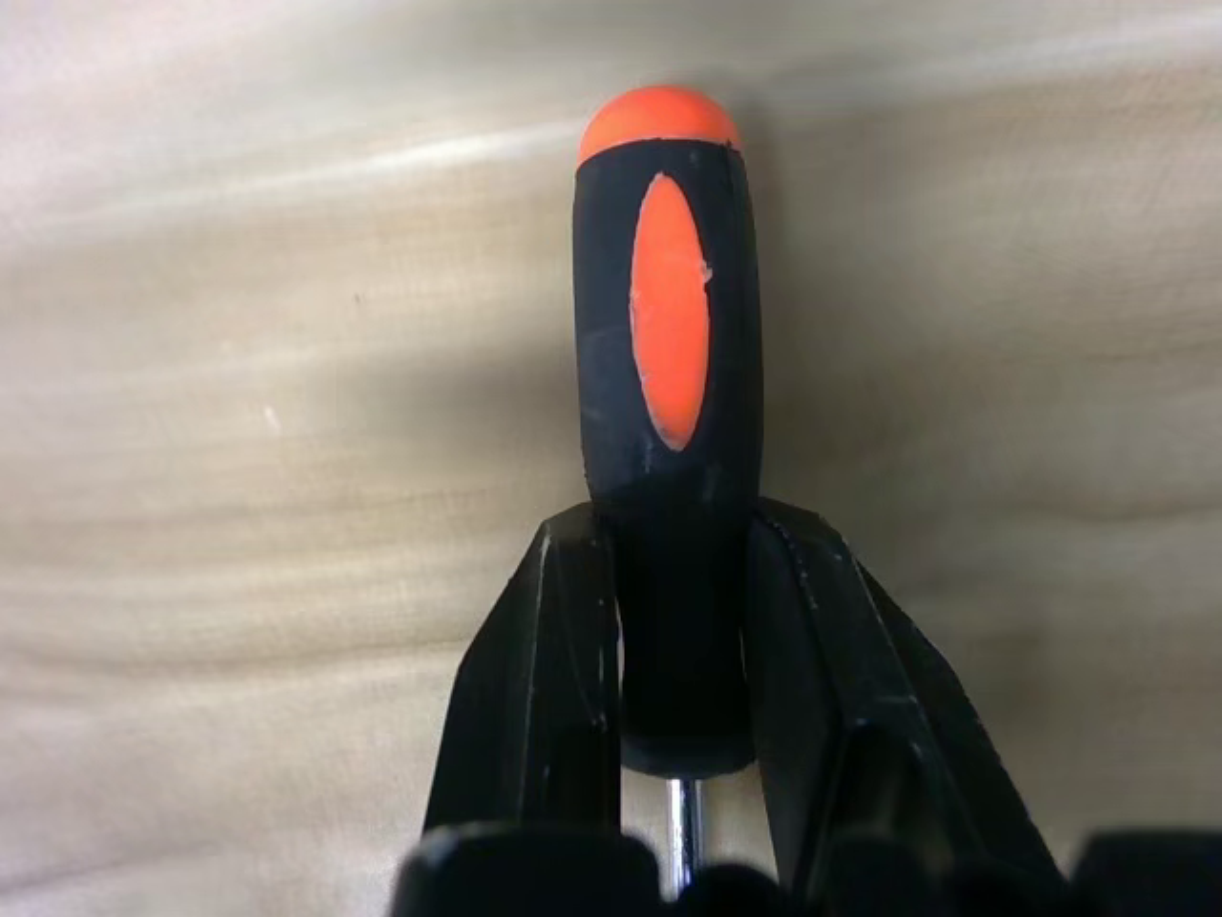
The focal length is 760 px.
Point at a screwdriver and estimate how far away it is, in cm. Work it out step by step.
Location: (669, 402)
Endpoints: (591, 493), (757, 485)
Size in the image = sqrt((757 - 591)^2 + (493 - 485)^2) = 166 px
Real size ≈ 2.0 cm
Depth = focal length * real size / size in the image = 760 * 2.0 / 166 = 9.2 cm
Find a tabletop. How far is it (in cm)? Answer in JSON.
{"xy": [231, 383], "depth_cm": 12.2}
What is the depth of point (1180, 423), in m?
0.11
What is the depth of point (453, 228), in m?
0.12
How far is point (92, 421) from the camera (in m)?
0.12
